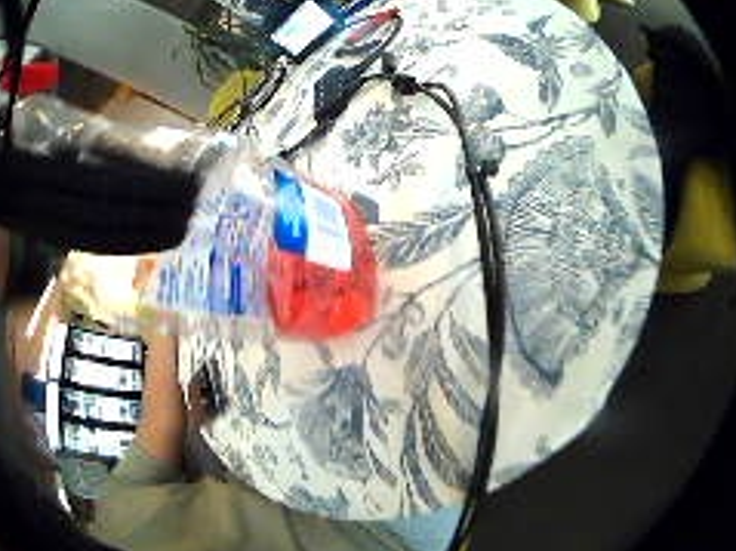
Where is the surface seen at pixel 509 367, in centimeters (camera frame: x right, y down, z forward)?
(7.0, 4.7, 10.3)

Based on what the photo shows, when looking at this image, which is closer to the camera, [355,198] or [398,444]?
[398,444]

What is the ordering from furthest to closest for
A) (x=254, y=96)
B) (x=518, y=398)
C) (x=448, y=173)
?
(x=254, y=96)
(x=448, y=173)
(x=518, y=398)

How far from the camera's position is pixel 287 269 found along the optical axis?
0.097 m

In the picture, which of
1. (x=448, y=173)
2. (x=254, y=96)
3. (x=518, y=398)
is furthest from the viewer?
(x=254, y=96)

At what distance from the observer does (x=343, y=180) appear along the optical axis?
188mm

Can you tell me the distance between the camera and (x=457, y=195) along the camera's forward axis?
132mm

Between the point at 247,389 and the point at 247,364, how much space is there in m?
0.026

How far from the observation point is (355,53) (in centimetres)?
22.7

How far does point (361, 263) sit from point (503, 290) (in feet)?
0.259

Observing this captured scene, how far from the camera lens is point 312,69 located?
0.967 feet

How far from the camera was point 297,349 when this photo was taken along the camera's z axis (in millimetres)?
181

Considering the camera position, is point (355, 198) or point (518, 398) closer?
point (518, 398)

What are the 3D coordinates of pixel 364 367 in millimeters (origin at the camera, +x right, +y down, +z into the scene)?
(-1, 60, 146)

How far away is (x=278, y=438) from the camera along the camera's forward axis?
173 mm

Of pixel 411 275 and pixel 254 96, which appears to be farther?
pixel 254 96

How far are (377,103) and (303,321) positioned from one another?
203 millimetres

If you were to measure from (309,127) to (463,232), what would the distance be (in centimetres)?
23.2

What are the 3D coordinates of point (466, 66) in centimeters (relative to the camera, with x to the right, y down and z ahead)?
(8.7, -16.4, 13.4)

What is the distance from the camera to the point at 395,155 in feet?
0.533

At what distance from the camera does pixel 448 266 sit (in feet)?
0.426

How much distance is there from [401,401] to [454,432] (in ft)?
0.114

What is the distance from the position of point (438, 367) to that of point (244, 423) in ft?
0.686
